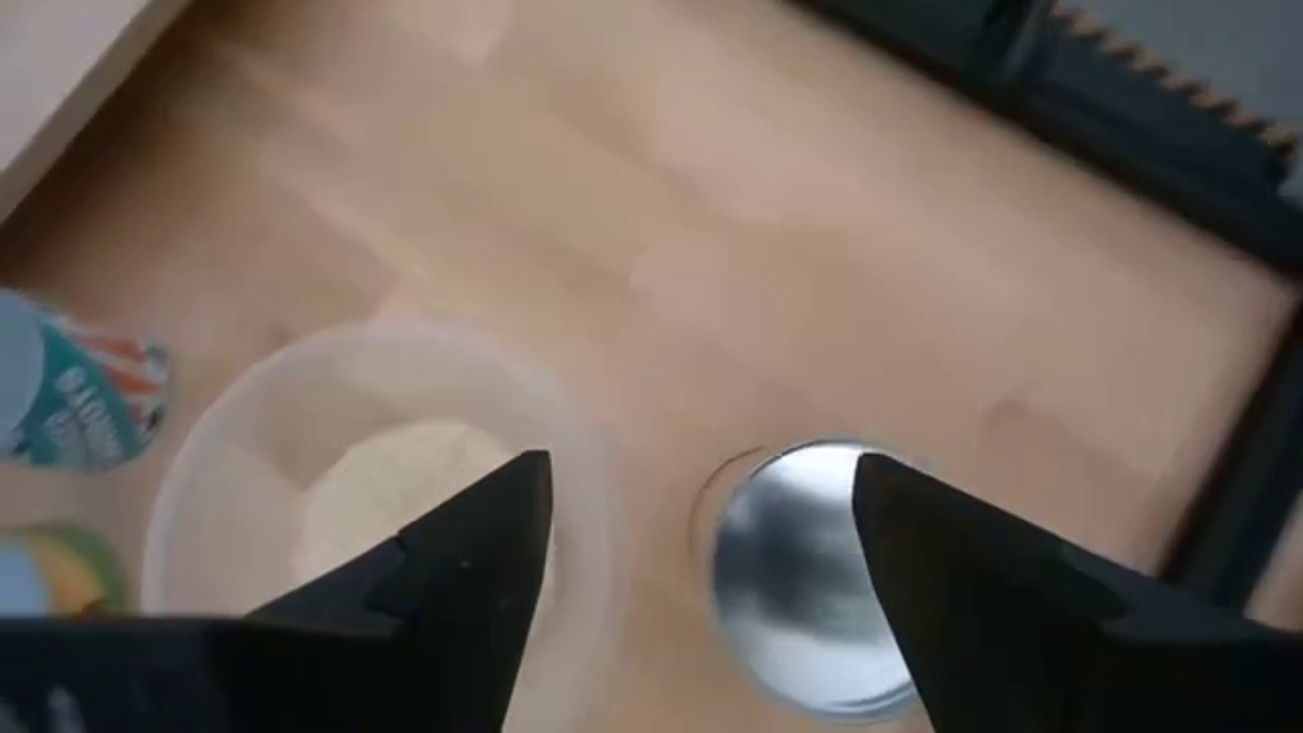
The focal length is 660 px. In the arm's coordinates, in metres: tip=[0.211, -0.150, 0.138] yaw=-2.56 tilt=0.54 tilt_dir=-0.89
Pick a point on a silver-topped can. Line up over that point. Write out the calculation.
Silver-topped can: pixel (817, 581)
Where the gripper would land: (701, 483)
Error right in the image: about 0.029 m
Error up in the image: about -0.025 m
Image right, in the arm's axes = (cos(yaw), sin(yaw)) = (cos(-2.56), sin(-2.56)) = (-0.836, -0.549)
Image up, in the arm's axes = (-sin(yaw), cos(yaw)) = (0.549, -0.836)
Move = error right * image right + error up * image up = 0.029 * (-0.836, -0.549) + (-0.025) * (0.549, -0.836) = (-0.038, 0.005) m
New position = tip + move = (0.211, -0.150) + (-0.038, 0.005) = (0.173, -0.145) m
Length of the move = sqrt((-0.038)^2 + 0.005^2) = 0.038 m
Already lined up (within 0.02 m)? 0.038 >= 0.02, so no
